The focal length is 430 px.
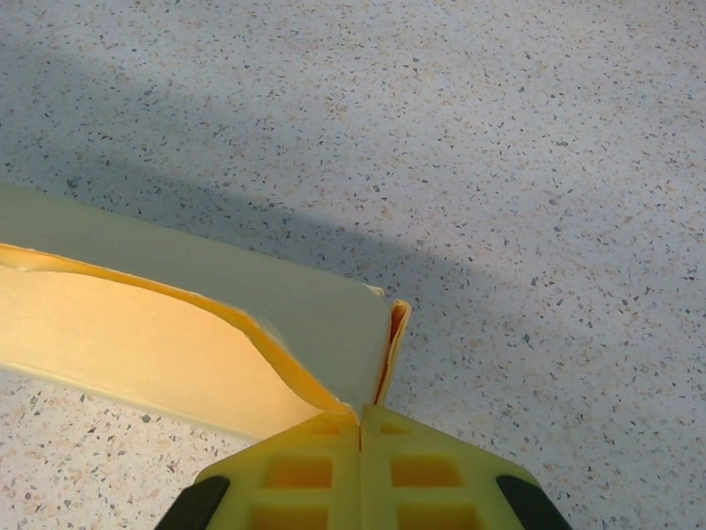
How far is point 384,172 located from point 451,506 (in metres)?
0.209

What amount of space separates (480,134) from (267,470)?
24.4 cm

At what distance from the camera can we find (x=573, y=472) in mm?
190

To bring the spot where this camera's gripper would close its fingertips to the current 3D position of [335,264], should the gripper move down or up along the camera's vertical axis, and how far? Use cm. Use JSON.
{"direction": "up", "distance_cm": 3.7}

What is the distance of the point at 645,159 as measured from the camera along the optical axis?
0.857ft

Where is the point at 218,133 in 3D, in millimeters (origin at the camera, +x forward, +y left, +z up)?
(254, 80, 80)

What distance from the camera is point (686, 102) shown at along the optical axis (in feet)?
0.926

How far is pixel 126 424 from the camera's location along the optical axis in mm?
189

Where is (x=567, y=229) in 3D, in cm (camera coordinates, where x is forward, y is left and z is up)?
(23.9, -11.8, 2.2)

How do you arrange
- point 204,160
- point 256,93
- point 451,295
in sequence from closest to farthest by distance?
point 451,295
point 204,160
point 256,93

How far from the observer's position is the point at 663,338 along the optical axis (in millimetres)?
216

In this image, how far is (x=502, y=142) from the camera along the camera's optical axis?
0.261 m

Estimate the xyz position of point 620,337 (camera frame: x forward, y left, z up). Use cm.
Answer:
(21.6, -13.4, -3.4)

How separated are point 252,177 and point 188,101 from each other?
7.0 cm

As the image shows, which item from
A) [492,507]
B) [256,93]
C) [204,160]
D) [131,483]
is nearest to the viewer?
[492,507]

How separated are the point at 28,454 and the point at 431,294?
0.194 meters

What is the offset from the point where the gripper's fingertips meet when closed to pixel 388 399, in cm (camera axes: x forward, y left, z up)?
(10.5, -1.4, -2.5)

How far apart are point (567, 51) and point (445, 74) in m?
0.092

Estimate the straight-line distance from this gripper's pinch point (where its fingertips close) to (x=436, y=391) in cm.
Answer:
11.6

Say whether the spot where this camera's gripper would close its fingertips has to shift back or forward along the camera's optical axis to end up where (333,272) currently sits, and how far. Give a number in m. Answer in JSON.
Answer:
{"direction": "forward", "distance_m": 0.129}

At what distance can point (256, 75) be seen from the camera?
0.896 feet

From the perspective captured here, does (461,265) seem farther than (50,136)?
No

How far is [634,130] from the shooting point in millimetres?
270

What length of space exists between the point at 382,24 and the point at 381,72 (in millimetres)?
45

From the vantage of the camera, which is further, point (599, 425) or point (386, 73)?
point (386, 73)

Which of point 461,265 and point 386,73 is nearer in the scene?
point 461,265

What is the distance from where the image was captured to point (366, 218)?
23.6cm
